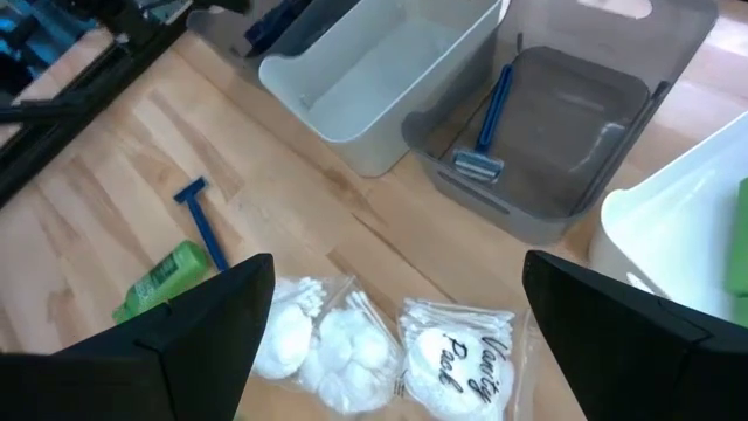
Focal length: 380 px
1. To spot the green bottle at pixel (178, 273) near the end of an edge-to-edge sweep of the photo, should the sweep begin at the right or left edge?
right
2. If you covered the right half of this photo with your hand, would most of the grey bin at pixel (598, 60) still be visible?
no
